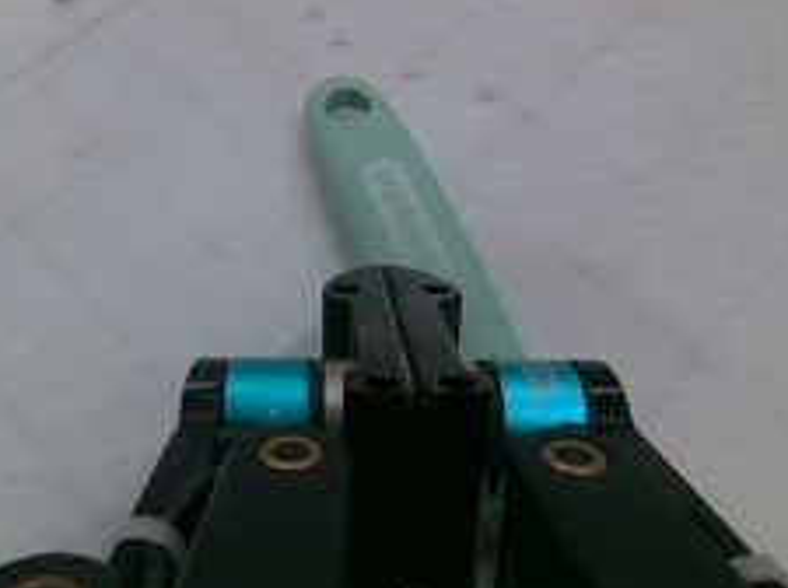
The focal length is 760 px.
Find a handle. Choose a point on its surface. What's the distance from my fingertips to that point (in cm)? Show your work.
Where the fingertips would meet: at (380, 341), depth ≈ 11.2 cm
Handle: at (386, 194), depth ≈ 12.4 cm
Ahead = object depth - fingertip depth = 12.4 - 11.2 = 1.2 cm
Right of the fingertips ≈ 0.2 cm
Down from the fingertips ≈ -2.3 cm
Distance = sqrt(ahead^2 + right^2 + down^2) = sqrt(1.2^2 + 0.2^2 + (-2.3)^2) = 2.6 cm
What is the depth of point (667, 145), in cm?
13.2
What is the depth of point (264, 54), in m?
0.148
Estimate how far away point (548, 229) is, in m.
0.124
